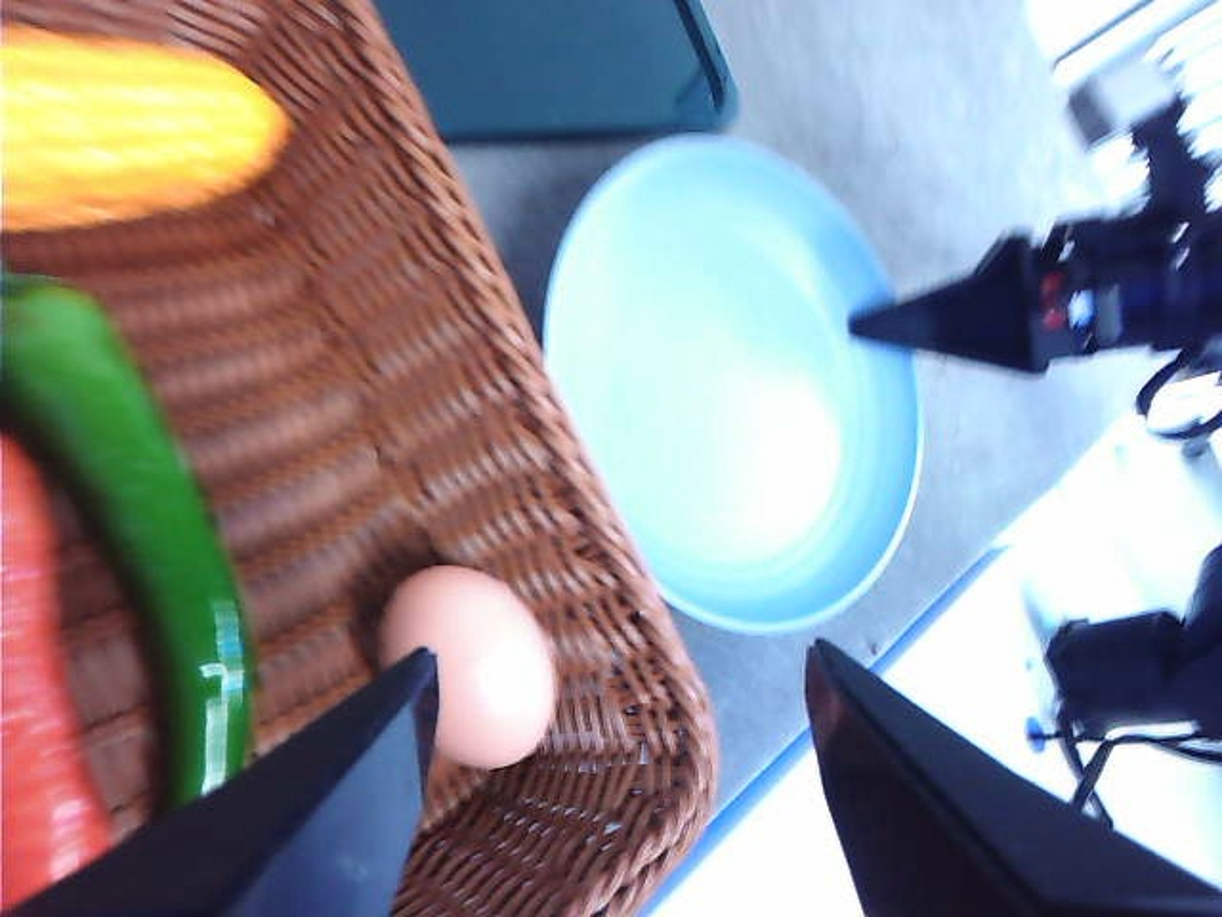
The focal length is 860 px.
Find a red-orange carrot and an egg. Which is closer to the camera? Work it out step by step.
Red-orange carrot: at (52, 816), depth ≈ 18.0 cm
Egg: at (461, 612), depth ≈ 24.1 cm
Comparison: 18.0 < 24.1
Closer to the camera: red-orange carrot
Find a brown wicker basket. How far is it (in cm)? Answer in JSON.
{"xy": [325, 325], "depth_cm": 27.7}
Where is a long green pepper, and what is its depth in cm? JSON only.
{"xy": [73, 392], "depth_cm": 19.9}
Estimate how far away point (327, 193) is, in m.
0.271
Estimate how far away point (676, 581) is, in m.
0.342
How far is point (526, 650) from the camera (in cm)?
24.3
